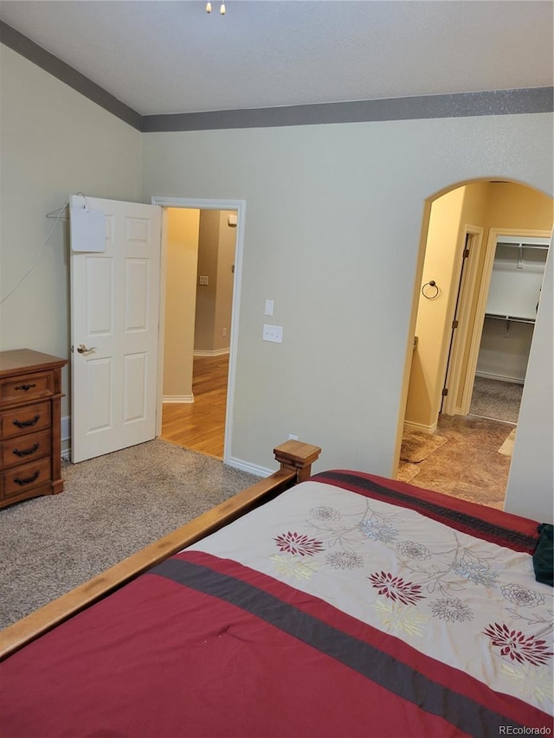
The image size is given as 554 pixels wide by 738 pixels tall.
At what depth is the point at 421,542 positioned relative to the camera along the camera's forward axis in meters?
1.84

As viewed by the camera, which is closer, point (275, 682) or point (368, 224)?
point (275, 682)

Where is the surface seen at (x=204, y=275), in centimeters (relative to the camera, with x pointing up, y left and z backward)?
(133, 103, -756)

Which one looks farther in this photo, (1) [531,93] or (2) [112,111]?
(2) [112,111]

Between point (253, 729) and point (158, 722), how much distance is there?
20 centimetres

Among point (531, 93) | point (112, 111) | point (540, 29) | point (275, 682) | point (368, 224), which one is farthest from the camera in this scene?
point (112, 111)

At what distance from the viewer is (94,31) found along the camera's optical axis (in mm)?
3092

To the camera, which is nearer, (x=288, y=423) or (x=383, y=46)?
(x=383, y=46)

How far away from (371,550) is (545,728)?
2.30ft

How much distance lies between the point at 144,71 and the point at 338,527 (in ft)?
10.4

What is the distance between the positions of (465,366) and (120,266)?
3800 mm

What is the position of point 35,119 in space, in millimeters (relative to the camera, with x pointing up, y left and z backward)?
(1657, 1602, -3529)

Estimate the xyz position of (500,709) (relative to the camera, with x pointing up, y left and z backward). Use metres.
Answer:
(-0.77, -0.50, -1.20)

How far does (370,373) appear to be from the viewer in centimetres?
347

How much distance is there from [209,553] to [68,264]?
2959mm

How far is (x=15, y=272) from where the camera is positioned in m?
3.61

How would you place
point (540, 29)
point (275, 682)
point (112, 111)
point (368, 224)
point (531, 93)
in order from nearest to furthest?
point (275, 682)
point (540, 29)
point (531, 93)
point (368, 224)
point (112, 111)

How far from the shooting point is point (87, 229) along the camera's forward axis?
12.1ft

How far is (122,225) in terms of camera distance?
397 centimetres

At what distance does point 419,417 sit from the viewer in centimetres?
535

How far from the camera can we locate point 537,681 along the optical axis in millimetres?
1283

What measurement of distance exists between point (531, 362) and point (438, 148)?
51.9 inches

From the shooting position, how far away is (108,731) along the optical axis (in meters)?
1.07
